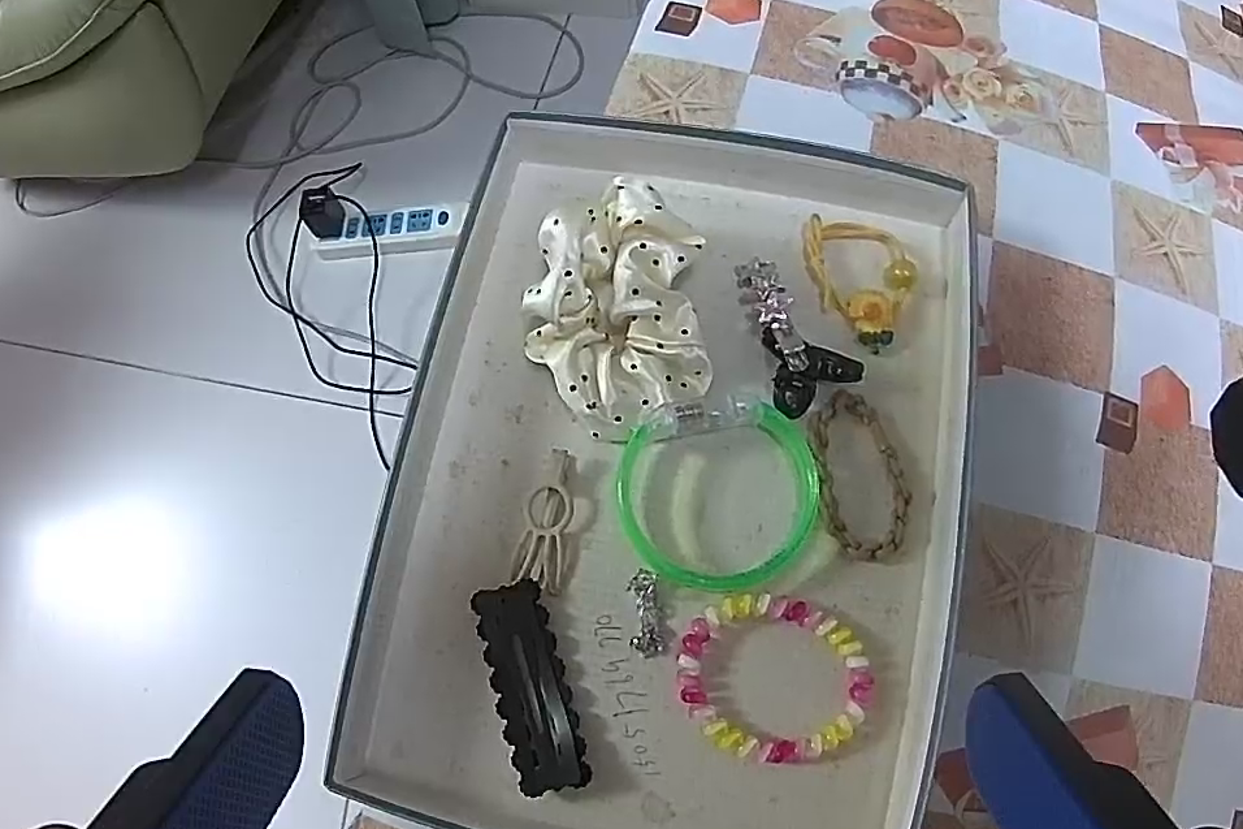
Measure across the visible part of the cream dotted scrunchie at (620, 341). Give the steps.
Real size: about 10.0 cm
Edge pixels: (609, 189), (622, 439)
Size in the image = sqrt((622 - 609)^2 + (439 - 189)^2) = 250 px
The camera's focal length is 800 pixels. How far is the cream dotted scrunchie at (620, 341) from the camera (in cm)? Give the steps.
Depth = focal length * real size / size in the image = 800 * 10.0 / 250 = 32.0 cm
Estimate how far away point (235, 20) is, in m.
0.845
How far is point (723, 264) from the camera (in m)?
0.342
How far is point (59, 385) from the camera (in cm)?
99.4
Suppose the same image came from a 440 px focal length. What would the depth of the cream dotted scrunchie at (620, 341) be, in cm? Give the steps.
Depth = focal length * real size / size in the image = 440 * 10.0 / 250 = 17.6 cm
